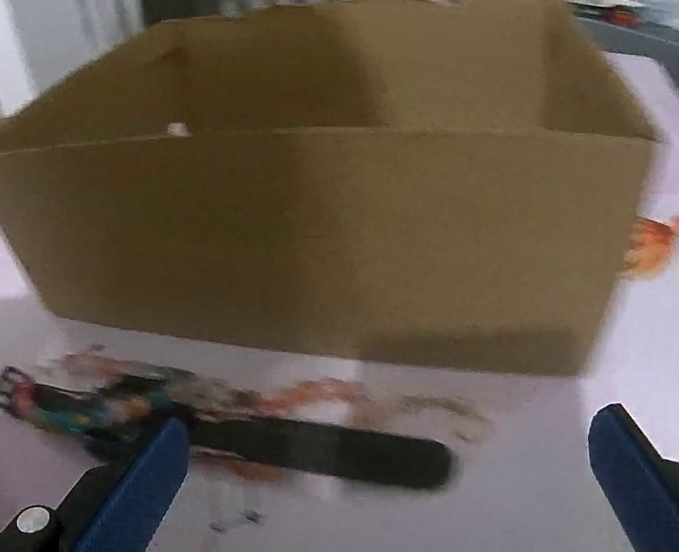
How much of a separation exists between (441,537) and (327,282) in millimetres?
105

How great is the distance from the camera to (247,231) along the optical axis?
0.587 ft

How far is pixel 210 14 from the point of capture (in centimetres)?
229.1

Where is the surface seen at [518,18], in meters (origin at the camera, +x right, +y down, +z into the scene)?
(0.116, -0.174, 0.286)

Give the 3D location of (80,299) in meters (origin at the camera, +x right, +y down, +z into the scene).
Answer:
(-0.145, 0.013, 0.251)

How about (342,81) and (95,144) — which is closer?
(95,144)

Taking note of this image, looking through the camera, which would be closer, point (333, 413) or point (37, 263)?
point (333, 413)

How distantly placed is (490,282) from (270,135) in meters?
0.09

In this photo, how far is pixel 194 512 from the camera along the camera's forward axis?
178 mm

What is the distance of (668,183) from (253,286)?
0.985ft

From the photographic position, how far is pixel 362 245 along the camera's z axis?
0.17m

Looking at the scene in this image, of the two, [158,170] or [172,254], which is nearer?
[158,170]

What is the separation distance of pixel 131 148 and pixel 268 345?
4.29 inches

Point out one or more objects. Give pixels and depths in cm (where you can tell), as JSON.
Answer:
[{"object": "black watch", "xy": [310, 456], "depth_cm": 18.5}, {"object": "bead bracelets", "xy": [125, 403]}]

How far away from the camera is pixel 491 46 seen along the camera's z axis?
305mm

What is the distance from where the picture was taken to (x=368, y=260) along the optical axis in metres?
0.17

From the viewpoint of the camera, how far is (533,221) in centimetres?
14.5

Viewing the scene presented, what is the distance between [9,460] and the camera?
0.664 ft
